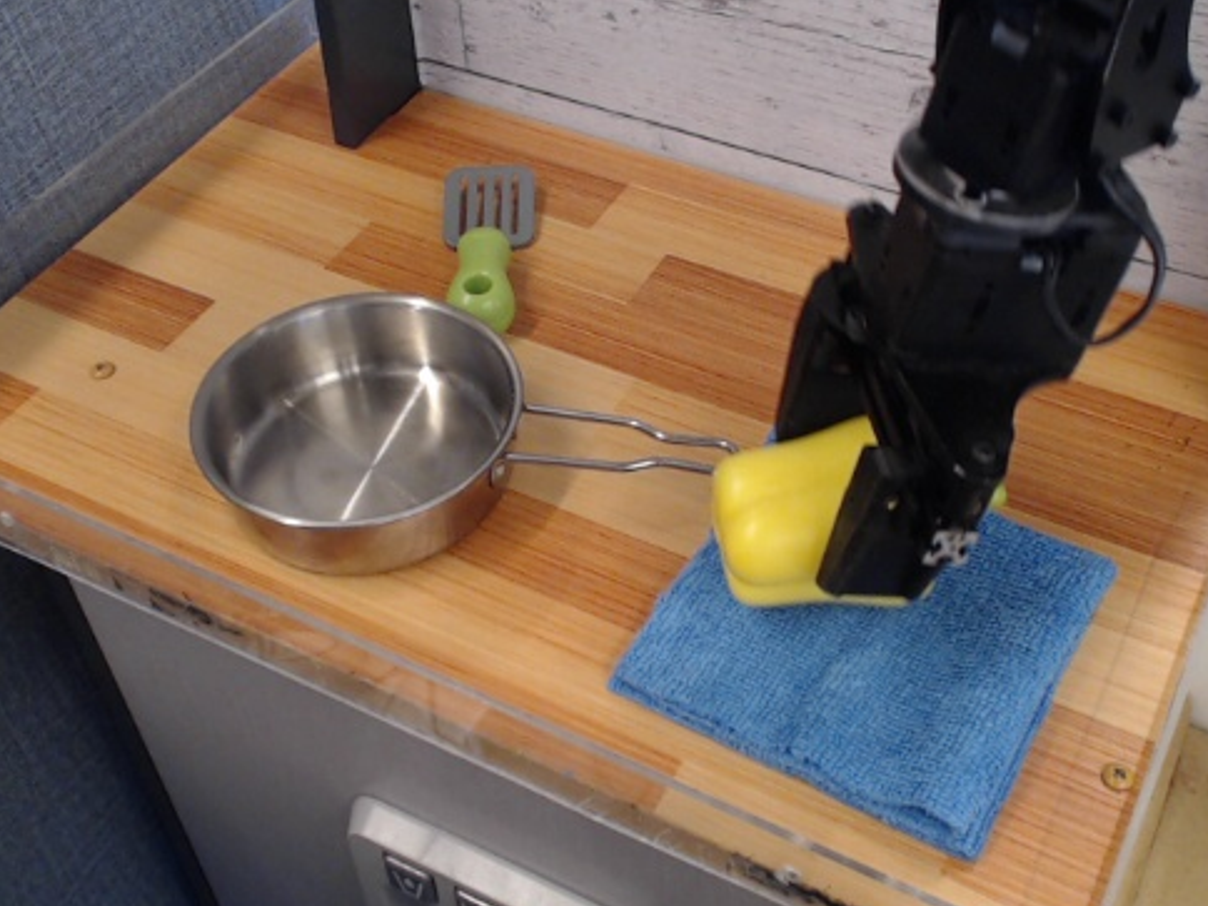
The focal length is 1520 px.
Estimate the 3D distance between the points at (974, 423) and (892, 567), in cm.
5.2
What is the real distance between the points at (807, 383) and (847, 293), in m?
0.027
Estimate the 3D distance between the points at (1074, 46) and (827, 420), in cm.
13.7
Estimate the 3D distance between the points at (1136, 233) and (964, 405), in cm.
5.2
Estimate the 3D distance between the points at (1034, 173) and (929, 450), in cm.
6.6
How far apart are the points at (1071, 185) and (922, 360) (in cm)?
5.0
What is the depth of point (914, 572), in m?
0.371
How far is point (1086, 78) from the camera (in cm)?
30.2
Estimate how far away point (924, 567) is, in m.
0.370
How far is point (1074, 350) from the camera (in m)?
0.349
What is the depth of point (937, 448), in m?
0.341
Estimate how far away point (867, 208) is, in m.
0.392
